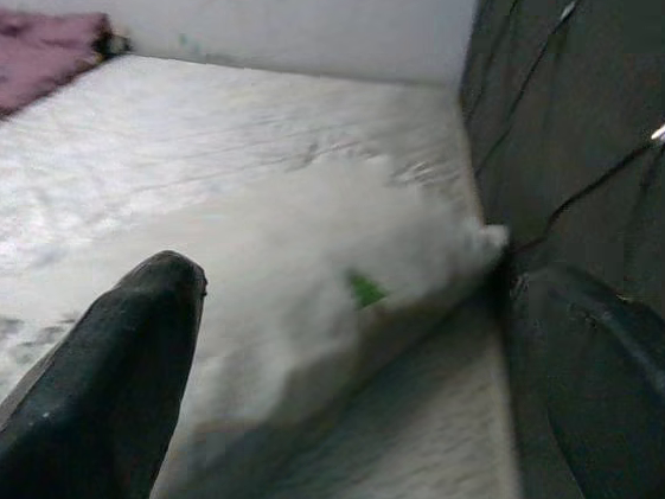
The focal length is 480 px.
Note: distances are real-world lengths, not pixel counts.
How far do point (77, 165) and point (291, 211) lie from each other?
1.980 ft

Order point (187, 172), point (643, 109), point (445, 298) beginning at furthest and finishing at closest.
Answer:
point (187, 172) > point (445, 298) > point (643, 109)

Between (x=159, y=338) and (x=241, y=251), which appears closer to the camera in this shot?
(x=159, y=338)

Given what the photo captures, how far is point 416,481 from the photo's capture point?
462 millimetres

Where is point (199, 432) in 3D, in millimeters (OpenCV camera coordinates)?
(-99, 136, 359)

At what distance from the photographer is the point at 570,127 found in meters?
0.49

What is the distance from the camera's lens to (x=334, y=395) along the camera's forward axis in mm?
448

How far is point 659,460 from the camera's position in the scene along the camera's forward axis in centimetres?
6.5

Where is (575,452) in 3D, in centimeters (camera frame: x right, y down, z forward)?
(4.2, 3.5, 8.5)

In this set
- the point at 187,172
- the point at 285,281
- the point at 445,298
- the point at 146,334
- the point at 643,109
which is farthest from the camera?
the point at 187,172

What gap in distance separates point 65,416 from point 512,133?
73.5cm

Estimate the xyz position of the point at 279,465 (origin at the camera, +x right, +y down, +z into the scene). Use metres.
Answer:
(-0.047, 0.191, 0.429)

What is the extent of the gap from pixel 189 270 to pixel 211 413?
0.31m

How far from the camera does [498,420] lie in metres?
0.53

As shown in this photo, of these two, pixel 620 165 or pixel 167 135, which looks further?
pixel 167 135

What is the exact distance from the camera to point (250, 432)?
0.38m

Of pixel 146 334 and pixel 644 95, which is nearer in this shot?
pixel 146 334

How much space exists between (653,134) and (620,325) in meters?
0.33

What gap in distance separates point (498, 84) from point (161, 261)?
862 mm

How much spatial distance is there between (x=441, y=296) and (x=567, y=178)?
0.17 metres

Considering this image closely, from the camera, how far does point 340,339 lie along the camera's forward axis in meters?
0.44

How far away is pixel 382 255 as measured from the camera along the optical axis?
513mm

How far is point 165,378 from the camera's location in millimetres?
78
